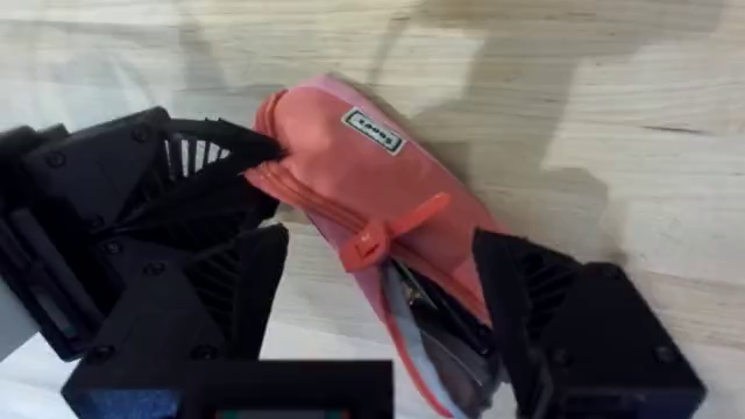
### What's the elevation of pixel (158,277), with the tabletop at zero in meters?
0.200 metres

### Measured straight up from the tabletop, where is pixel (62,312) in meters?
0.159 metres

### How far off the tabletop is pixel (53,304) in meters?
0.160 metres

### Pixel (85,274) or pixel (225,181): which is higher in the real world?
pixel (85,274)

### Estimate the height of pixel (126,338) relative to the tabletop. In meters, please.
0.220 metres

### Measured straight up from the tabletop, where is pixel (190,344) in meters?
0.218 metres

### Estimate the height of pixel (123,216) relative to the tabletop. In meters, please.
0.134 metres

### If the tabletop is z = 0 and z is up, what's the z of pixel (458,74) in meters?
0.000 metres

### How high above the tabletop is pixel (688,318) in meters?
0.000 metres

